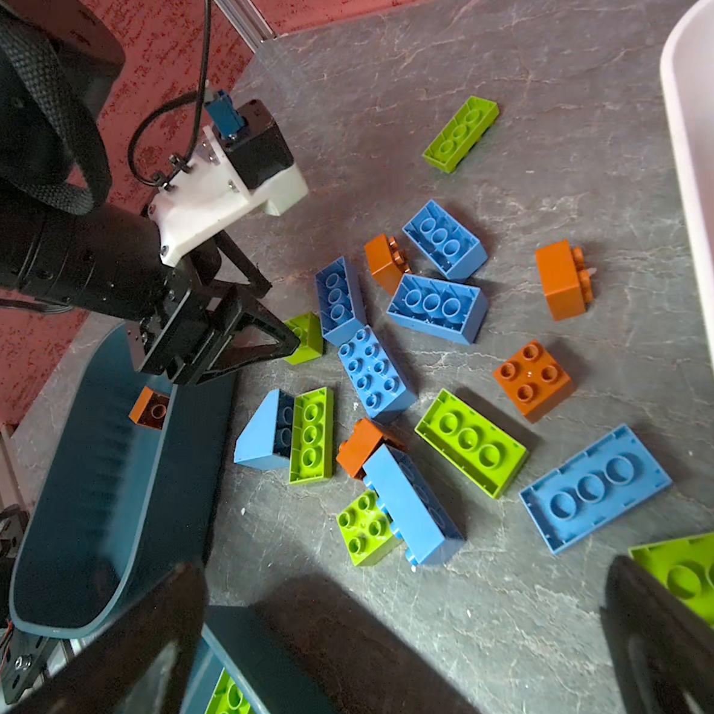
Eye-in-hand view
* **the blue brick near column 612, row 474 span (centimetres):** 6.4
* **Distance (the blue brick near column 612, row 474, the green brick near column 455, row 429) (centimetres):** 8.6
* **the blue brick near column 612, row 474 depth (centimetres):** 20.2
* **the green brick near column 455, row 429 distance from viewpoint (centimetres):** 24.9
